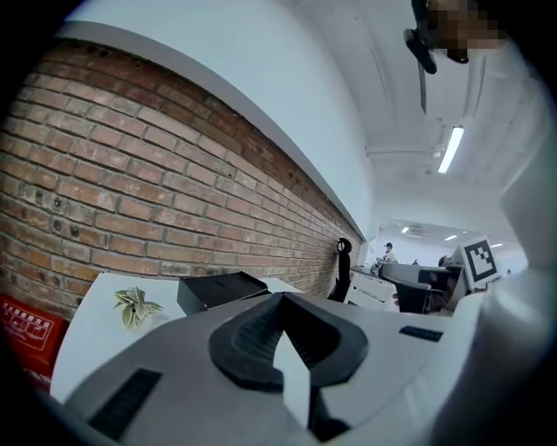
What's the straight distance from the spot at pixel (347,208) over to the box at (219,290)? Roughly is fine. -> 132 cm
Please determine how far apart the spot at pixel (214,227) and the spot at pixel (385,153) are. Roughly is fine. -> 280 cm
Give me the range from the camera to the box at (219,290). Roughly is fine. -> 32 cm
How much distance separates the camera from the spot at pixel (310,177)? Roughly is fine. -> 84 cm
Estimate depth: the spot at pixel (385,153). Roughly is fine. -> 180 cm
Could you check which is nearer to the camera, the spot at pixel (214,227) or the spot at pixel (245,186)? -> the spot at pixel (214,227)
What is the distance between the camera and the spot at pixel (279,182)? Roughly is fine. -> 71 cm
